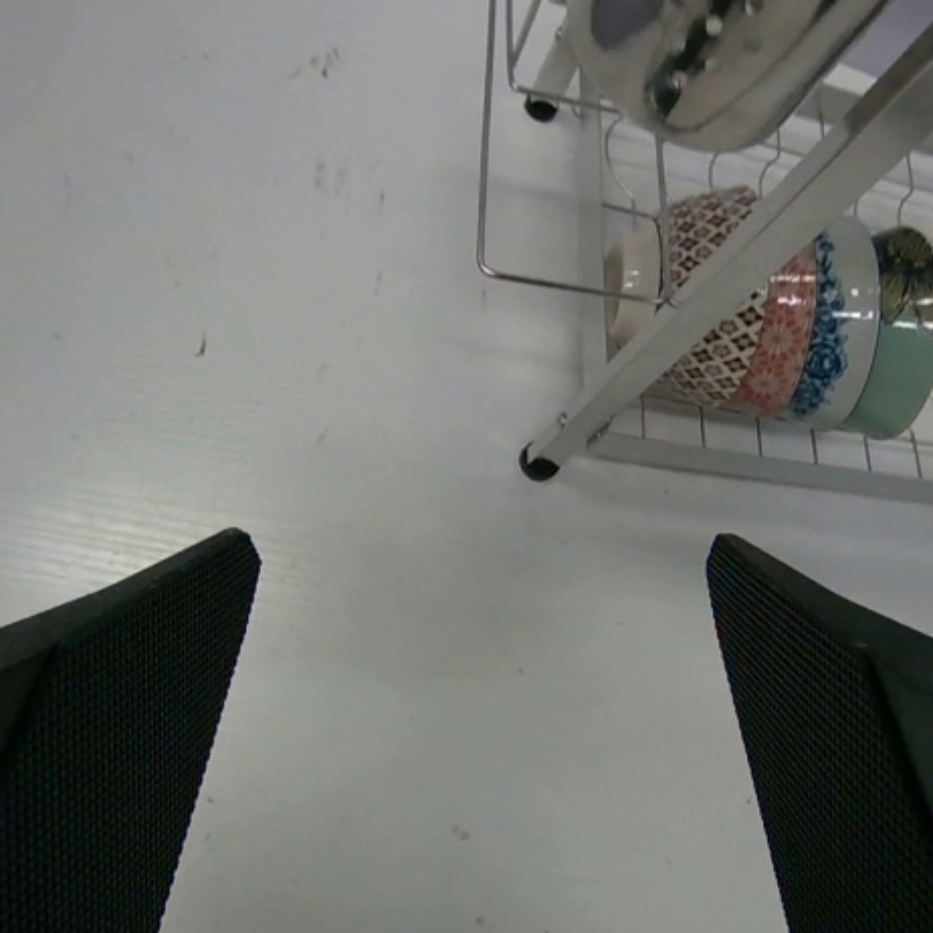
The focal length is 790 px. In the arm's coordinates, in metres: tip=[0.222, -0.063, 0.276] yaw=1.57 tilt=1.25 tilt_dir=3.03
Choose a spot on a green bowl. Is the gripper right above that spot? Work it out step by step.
Green bowl: pixel (909, 336)
Spot straight below the gripper: (324, 666)
Offset right in the picture ~ 0.254 m
Offset up in the picture ~ 0.157 m
Picture right, in the arm's axes = (cos(yaw), sin(yaw)) = (cos(1.57), sin(1.57)) = (0.001, 1.000)
Picture up, in the arm's axes = (-sin(yaw), cos(yaw)) = (-1.000, 0.001)
Move = offset right * picture right + offset up * picture up = 0.254 * (0.001, 1.000) + 0.157 * (-1.000, 0.001) = (-0.157, 0.254) m
Target = tip + move = (0.222, -0.063) + (-0.157, 0.254) = (0.065, 0.191) m
Length of the move = sqrt((-0.157)**2 + 0.254**2) = 0.299 m
Lined up (within 0.02 m)? 0.299 >= 0.02, so no
